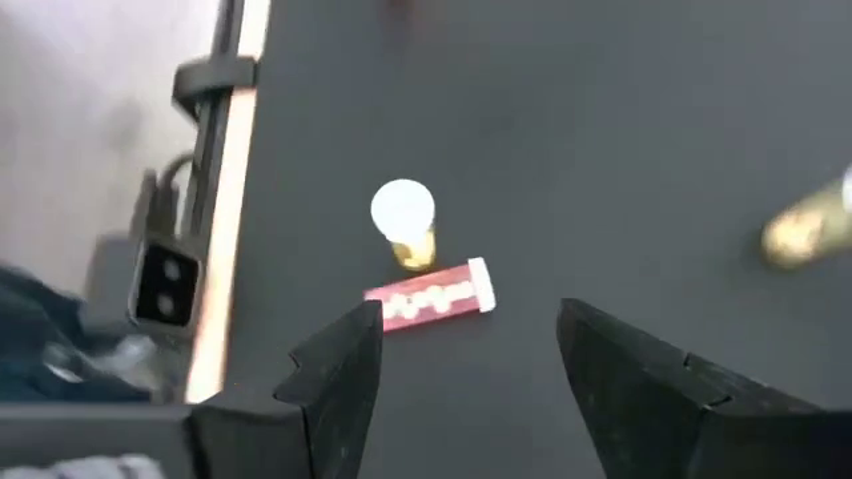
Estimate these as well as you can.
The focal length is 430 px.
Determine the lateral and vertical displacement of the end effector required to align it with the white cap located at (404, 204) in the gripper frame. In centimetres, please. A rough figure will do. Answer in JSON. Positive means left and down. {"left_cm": 2, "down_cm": -1}
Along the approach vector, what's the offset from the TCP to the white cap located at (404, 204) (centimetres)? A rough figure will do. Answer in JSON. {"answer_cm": 8}
